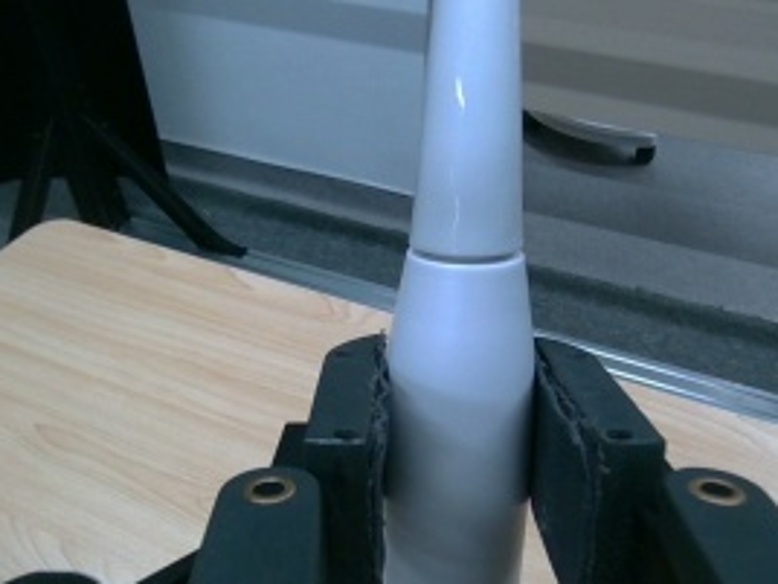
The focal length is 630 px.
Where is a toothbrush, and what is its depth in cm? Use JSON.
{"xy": [460, 361], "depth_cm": 8.7}
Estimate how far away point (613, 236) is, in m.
1.48
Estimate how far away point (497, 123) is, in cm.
8.2
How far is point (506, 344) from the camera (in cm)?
8.8
